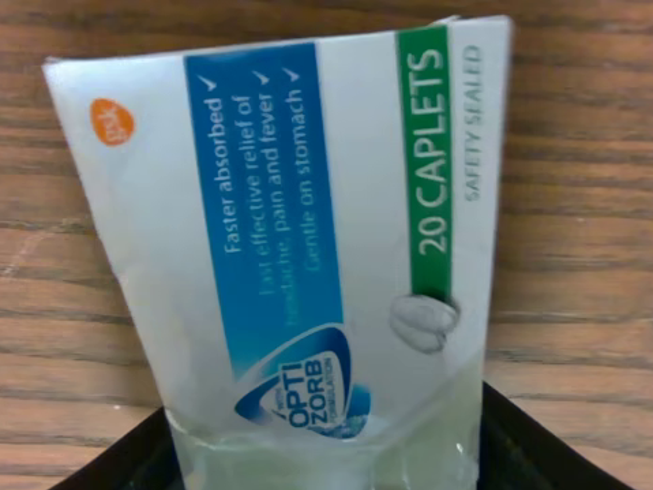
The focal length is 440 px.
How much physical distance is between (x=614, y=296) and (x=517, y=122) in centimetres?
4.3

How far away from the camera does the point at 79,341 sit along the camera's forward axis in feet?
0.298

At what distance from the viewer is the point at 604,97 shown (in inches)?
3.04

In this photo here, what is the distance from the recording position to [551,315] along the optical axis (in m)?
0.091

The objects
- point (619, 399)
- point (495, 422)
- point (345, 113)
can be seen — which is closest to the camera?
point (345, 113)

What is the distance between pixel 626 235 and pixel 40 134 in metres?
0.111

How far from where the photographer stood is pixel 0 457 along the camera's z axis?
0.100 m

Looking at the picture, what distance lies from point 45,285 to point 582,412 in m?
0.118

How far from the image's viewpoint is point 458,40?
5.2cm

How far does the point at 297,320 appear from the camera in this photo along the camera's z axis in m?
0.062

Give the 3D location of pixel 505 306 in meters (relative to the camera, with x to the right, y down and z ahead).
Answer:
(0.036, 0.013, 0.090)

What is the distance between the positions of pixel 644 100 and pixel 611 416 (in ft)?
0.227

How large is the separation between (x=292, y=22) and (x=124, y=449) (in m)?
0.076

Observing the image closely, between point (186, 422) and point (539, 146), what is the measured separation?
7.6 centimetres

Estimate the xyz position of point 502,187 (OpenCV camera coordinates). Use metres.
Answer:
(0.033, -0.011, 0.082)

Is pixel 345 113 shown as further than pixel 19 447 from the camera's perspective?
No

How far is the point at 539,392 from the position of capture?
0.319ft

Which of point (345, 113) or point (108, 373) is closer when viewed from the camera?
point (345, 113)

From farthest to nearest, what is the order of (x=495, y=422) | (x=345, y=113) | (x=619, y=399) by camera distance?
(x=619, y=399), (x=495, y=422), (x=345, y=113)

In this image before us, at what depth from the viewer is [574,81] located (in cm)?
7.6

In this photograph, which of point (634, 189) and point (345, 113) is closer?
point (345, 113)

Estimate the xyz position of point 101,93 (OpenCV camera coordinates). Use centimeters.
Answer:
(-2.7, -1.8, 5.3)

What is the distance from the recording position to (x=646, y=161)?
0.081 metres
